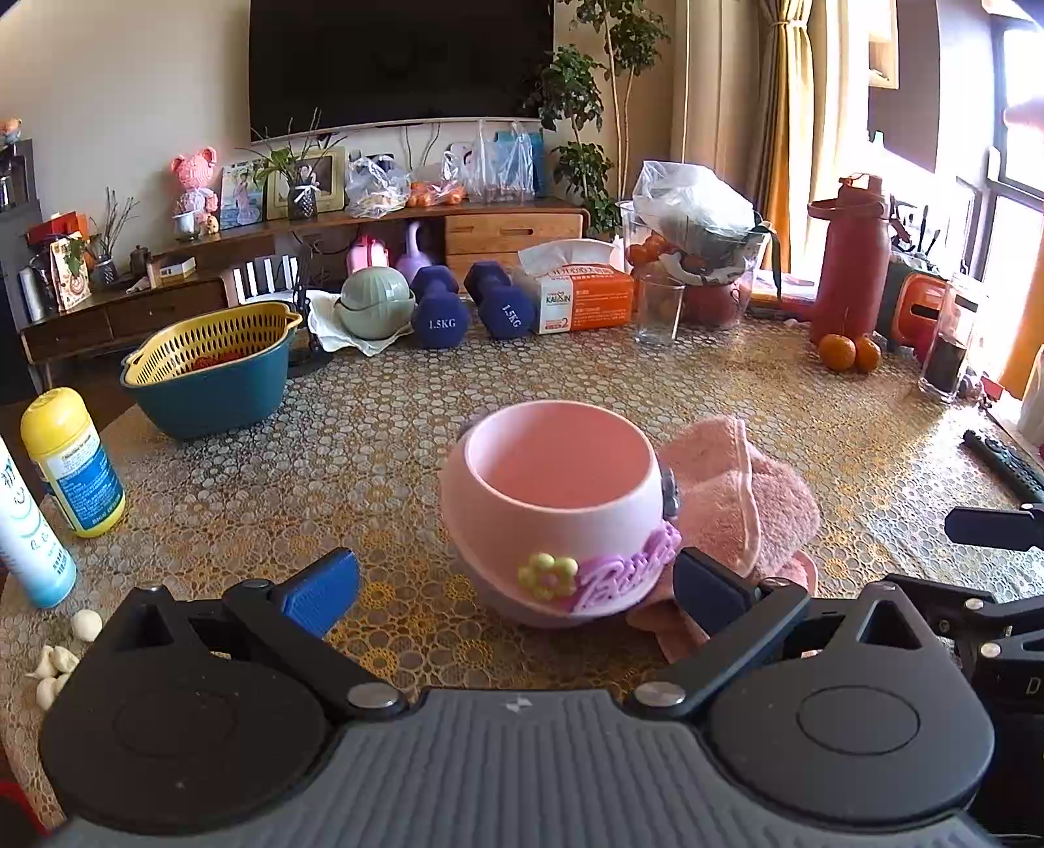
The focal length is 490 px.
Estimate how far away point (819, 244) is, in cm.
142.7
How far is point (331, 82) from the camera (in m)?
1.37
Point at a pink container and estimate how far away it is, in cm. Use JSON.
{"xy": [554, 514], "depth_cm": 17.5}
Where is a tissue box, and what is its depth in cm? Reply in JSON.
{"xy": [580, 293], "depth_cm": 54.6}
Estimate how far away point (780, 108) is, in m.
1.19
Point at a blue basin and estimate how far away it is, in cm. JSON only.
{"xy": [216, 385], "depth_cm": 33.6}
